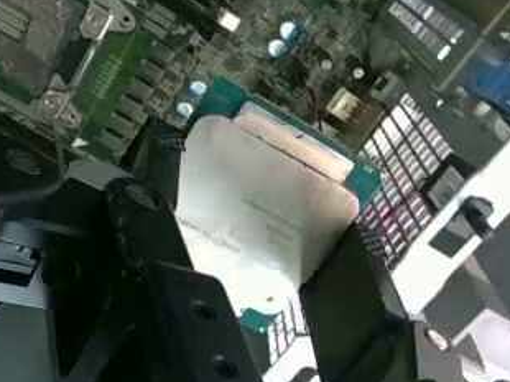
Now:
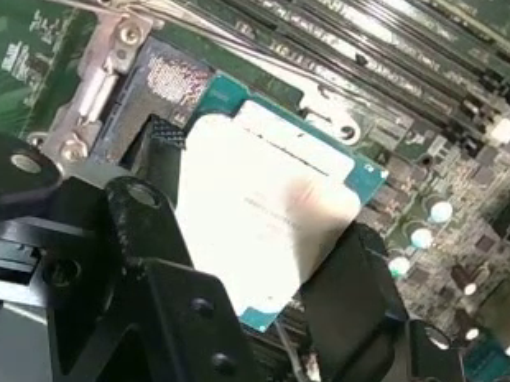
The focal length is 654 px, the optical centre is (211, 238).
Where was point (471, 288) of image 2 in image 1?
hidden
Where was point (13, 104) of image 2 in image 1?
out of view
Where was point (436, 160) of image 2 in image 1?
[197, 49]
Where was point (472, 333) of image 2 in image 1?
hidden
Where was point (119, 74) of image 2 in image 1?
out of view
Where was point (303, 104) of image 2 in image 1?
out of view
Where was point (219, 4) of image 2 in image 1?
out of view
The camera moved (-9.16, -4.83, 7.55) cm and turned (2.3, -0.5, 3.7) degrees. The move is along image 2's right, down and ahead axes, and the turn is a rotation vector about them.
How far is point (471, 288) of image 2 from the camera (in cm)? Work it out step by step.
Match in image 1: hidden, so can't triangulate
Estimated depth ≈ 25.1 cm
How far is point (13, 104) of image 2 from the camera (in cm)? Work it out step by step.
Match in image 1: out of view, so can't triangulate
Estimated depth ≈ 22.7 cm
